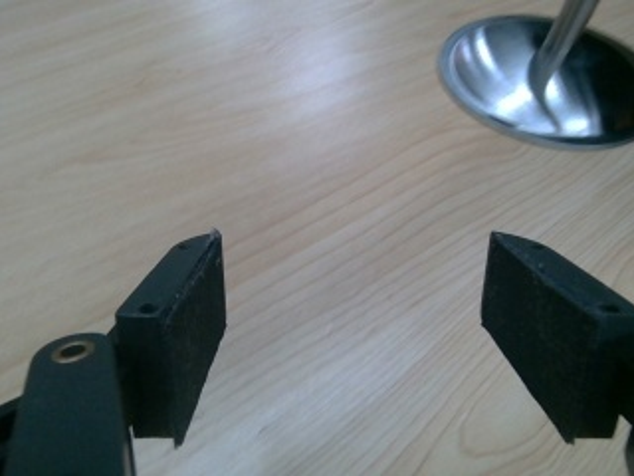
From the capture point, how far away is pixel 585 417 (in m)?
0.072

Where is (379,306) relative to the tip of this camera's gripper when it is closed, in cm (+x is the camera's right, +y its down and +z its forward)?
(2.1, 2.4, 8.3)

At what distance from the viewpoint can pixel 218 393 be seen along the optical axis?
174mm

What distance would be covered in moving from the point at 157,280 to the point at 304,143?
190mm

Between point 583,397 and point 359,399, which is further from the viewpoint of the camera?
point 359,399

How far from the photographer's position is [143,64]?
0.978 ft

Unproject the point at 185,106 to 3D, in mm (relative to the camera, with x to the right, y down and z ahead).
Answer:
(-85, -84, 274)

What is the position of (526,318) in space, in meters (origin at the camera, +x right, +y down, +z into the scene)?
(0.042, 0.016, 0.086)

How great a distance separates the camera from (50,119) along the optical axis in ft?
0.871

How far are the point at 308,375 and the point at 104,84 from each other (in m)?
0.238

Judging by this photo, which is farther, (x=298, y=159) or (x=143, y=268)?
(x=298, y=159)

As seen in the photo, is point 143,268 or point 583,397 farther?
point 143,268

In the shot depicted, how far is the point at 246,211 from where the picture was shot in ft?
0.745

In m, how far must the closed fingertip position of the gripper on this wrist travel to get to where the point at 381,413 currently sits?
0.086

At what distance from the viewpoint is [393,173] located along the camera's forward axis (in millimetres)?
243

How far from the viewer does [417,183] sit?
240 millimetres

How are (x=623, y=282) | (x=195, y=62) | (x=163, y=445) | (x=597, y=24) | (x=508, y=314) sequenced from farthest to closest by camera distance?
(x=597, y=24) → (x=195, y=62) → (x=623, y=282) → (x=163, y=445) → (x=508, y=314)

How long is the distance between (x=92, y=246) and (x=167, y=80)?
0.444 feet

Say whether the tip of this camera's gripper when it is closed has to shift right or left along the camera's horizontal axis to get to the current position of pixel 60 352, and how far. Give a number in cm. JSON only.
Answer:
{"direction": "left", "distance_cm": 4.8}

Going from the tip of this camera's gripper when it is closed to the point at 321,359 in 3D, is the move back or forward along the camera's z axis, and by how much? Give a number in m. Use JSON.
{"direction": "forward", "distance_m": 0.069}

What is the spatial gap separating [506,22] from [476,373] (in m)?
0.268

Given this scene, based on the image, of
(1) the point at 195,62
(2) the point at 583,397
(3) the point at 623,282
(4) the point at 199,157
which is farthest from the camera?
(1) the point at 195,62

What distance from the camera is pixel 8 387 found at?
17.4cm

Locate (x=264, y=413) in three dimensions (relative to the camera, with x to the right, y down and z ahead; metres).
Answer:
(-0.021, 0.070, 0.170)

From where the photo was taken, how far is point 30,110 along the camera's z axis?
0.270 metres

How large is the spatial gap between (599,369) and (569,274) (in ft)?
0.060

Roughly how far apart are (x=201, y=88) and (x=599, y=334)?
273mm
